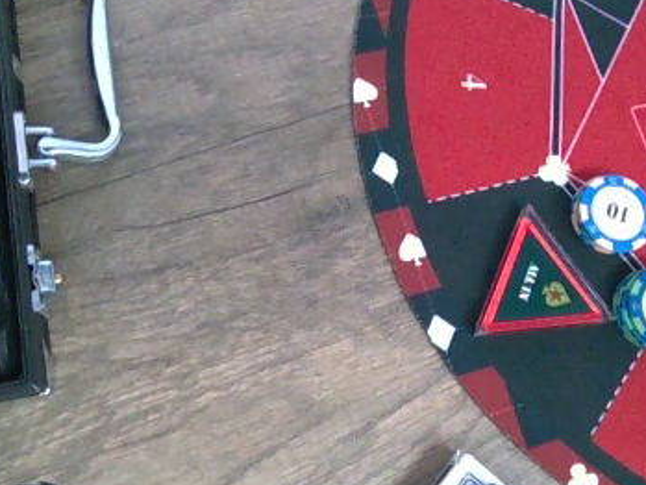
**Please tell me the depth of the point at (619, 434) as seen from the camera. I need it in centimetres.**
32.8

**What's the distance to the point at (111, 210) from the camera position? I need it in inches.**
13.4

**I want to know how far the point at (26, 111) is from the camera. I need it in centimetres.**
34.9

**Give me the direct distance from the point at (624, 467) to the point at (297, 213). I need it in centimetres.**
19.5

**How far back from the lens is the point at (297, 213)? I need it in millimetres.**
347

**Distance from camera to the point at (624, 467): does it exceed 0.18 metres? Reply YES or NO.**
YES

